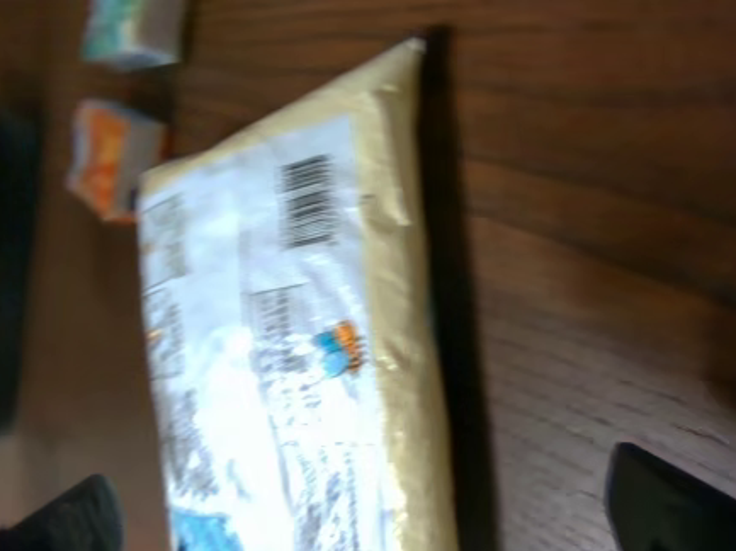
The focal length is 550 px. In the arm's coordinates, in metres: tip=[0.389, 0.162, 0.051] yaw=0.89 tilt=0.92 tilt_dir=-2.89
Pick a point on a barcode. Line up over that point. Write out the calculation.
Barcode: at (305, 176)
Going straight down, the gripper lands at: (528, 455)
Offset right in the picture ≈ -0.049 m
Offset up in the picture ≈ 0.075 m
Picture right, in the arm's axes = (cos(yaw), sin(yaw)) = (cos(0.89), sin(0.89)) = (0.629, 0.777)
Picture up, in the arm's axes = (-sin(yaw), cos(yaw)) = (-0.777, 0.629)
Move = offset right × picture right + offset up × picture up = -0.049 × (0.629, 0.777) + 0.075 × (-0.777, 0.629) = (-0.089, 0.009) m
New position = tip + move = (0.389, 0.162) + (-0.089, 0.009) = (0.300, 0.171) m
Length of the move = √((-0.089)² + 0.009²) = 0.089 m
Already lined up (within 0.02 m)? 0.089 ≥ 0.02, so no
